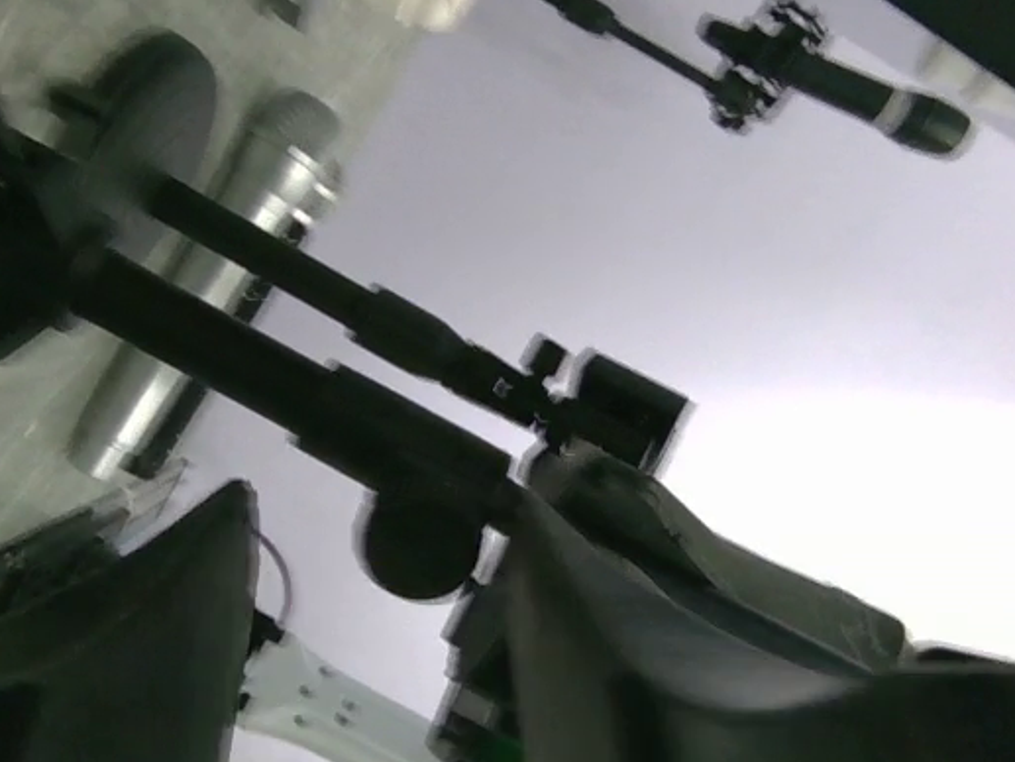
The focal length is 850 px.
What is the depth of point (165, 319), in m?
0.155
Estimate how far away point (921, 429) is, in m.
0.878
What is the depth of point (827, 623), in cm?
19.6
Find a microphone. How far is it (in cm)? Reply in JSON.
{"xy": [917, 118], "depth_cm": 68.4}
